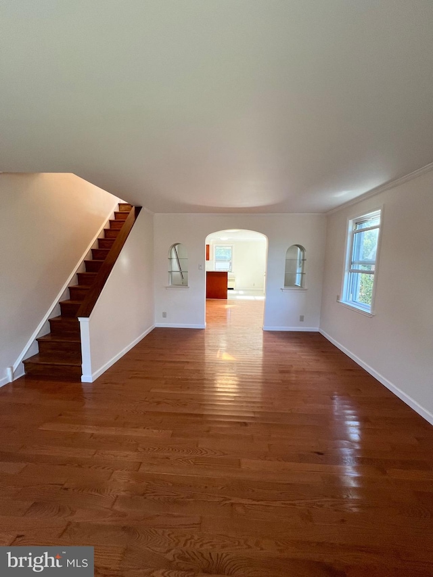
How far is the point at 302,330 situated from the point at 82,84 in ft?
16.3

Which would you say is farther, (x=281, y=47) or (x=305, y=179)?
(x=305, y=179)

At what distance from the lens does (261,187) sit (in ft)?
9.67

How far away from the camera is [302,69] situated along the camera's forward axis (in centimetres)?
113

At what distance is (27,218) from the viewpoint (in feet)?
9.30

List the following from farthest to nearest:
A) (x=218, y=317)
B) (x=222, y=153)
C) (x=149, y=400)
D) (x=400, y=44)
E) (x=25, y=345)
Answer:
(x=218, y=317)
(x=25, y=345)
(x=149, y=400)
(x=222, y=153)
(x=400, y=44)

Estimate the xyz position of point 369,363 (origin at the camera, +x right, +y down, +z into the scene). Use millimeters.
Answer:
(2083, 1021, 3109)

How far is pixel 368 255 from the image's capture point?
3.43m

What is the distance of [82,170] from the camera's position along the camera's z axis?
8.04 feet

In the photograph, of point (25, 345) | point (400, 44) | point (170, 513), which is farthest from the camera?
point (25, 345)

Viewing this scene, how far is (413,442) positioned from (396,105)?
249 cm

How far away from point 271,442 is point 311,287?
3598mm

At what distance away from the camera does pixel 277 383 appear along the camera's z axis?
2.85 meters

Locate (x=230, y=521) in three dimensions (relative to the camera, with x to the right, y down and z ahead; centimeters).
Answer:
(8, 131, 129)

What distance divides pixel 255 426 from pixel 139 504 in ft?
3.51

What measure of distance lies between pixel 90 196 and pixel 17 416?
3471 mm

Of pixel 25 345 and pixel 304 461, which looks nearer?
pixel 304 461

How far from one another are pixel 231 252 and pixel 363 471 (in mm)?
10070

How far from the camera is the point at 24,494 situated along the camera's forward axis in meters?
1.41

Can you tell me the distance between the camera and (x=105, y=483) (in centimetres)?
149

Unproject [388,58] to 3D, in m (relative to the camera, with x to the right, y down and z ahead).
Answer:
(0.80, -1.06, 1.06)

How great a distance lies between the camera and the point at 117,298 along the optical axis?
3.33 metres
